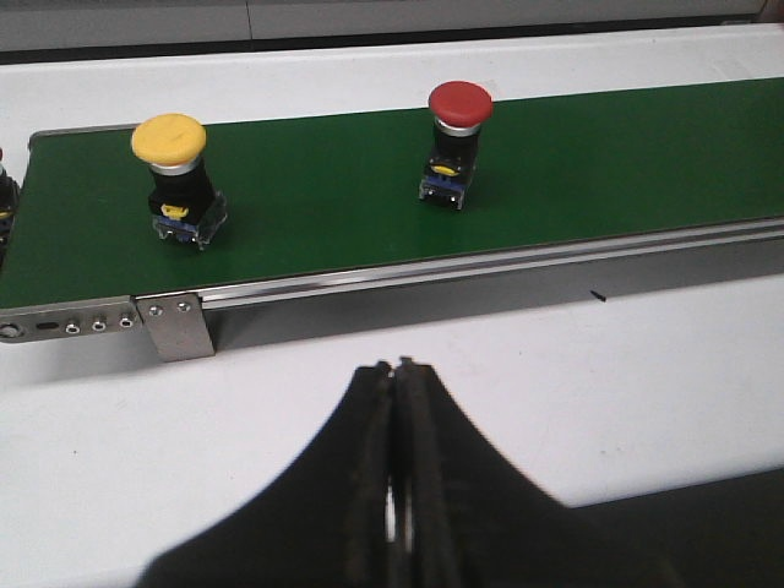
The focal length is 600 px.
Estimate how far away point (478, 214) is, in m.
0.396
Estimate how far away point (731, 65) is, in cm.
65.2
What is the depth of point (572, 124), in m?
0.461
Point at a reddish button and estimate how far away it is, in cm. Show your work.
Pixel: (461, 104)
Edge pixels: (429, 104), (491, 104)
Apparent size = 491 − 429 = 62 px
True size ≈ 3.6 cm
Depth = focal length × true size ÷ apparent size = 600 × 3.6 ÷ 62 = 34.8 cm
